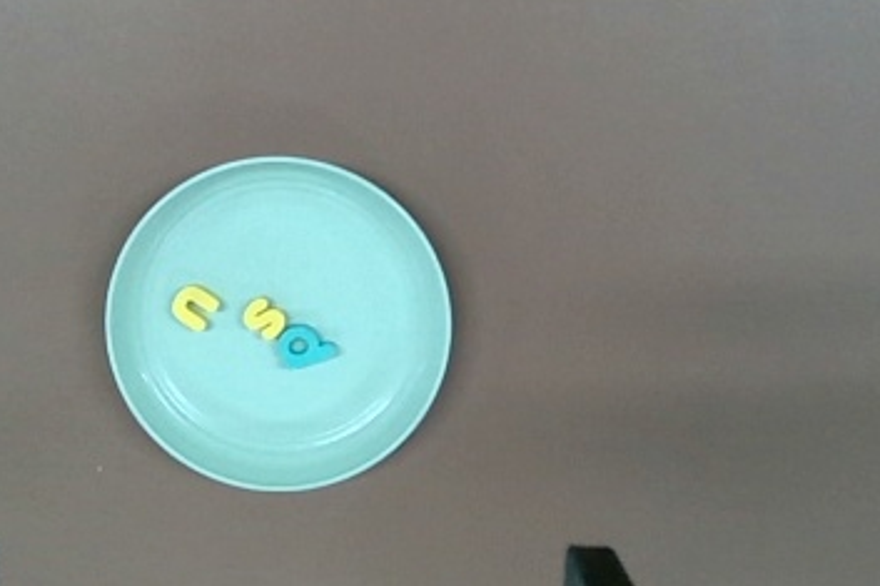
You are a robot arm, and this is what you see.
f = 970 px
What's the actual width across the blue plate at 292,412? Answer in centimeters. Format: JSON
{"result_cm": 19.9}
